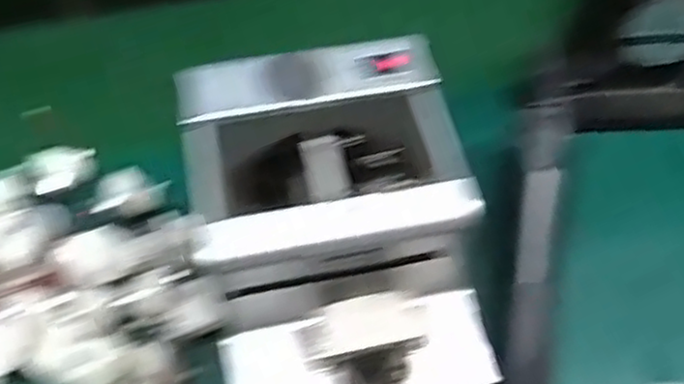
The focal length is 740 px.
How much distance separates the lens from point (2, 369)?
436mm

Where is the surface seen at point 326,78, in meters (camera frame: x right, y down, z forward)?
(-0.008, -0.059, 0.387)

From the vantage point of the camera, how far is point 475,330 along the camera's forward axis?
0.372 metres

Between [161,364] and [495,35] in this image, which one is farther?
[495,35]

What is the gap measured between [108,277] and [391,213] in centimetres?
19.3

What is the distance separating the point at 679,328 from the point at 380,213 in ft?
1.033

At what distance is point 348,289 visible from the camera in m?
0.384

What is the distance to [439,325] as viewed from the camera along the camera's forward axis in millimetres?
368

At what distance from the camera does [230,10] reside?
2.470 ft

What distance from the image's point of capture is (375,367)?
0.358 meters

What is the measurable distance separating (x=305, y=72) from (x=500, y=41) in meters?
0.274

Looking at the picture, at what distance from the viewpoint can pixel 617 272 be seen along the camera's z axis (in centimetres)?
56.3

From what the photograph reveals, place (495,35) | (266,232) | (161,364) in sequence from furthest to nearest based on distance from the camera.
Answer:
(495,35), (161,364), (266,232)

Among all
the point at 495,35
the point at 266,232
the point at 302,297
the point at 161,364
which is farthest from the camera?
the point at 495,35

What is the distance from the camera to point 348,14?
27.78 inches

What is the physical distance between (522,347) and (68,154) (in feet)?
1.055

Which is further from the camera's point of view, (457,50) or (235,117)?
(457,50)

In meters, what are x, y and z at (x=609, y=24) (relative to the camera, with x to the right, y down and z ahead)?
(0.190, -0.119, 0.517)

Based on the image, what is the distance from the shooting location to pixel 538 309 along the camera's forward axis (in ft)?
1.364

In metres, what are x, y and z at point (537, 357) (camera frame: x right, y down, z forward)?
(0.111, 0.094, 0.414)

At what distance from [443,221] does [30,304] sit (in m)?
0.255

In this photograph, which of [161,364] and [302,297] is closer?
[302,297]

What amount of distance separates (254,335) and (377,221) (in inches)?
3.39
